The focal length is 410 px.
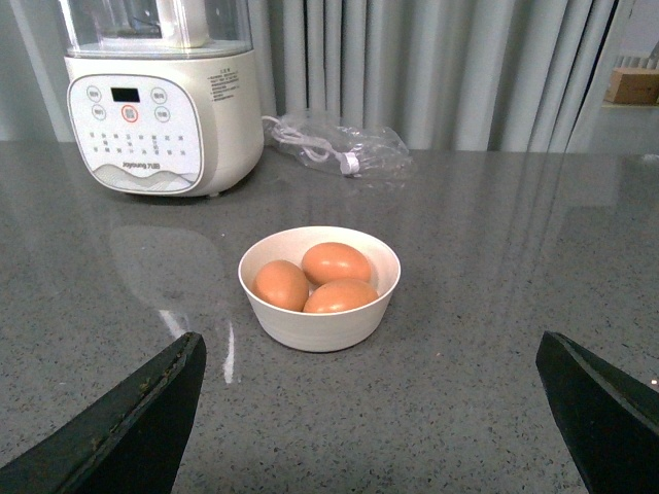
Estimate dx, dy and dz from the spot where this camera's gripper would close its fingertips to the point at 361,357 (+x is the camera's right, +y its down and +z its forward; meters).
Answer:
(0.014, 0.051, 0.185)

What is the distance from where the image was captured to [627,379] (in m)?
0.08

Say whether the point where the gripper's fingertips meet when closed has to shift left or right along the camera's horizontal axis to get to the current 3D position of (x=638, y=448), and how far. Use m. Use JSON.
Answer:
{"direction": "right", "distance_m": 0.047}

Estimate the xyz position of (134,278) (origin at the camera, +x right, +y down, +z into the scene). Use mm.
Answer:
(-177, 24, 368)

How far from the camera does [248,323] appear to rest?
1.035 feet

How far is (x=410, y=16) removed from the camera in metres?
0.63

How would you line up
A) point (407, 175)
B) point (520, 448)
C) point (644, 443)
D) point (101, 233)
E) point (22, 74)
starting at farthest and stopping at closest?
point (22, 74) → point (407, 175) → point (101, 233) → point (520, 448) → point (644, 443)

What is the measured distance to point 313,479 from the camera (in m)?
0.21

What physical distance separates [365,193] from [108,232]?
308mm

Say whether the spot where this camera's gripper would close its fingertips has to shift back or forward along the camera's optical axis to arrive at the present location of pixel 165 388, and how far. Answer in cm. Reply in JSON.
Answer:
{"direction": "back", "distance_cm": 2.1}

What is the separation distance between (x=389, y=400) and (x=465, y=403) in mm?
47

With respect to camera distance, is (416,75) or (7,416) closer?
(7,416)

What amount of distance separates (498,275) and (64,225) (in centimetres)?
46.5

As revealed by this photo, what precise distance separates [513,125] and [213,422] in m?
0.68

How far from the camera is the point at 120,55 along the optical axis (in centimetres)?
41.8

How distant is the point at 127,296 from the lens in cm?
34.5

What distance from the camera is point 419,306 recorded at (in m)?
0.34

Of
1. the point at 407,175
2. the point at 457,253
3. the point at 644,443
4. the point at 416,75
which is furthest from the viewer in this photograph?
the point at 416,75

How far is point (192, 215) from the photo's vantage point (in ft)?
1.57

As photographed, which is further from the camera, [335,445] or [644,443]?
[335,445]

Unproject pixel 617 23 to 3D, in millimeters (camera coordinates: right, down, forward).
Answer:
(418, -334, 592)

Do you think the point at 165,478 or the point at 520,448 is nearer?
the point at 165,478

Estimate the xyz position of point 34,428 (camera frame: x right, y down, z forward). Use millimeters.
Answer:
(-171, 102, 235)

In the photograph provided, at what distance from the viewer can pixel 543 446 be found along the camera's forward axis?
0.23m

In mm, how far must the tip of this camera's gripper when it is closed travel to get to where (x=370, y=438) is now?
155

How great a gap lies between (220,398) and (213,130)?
0.31 m

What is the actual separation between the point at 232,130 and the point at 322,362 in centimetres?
31.6
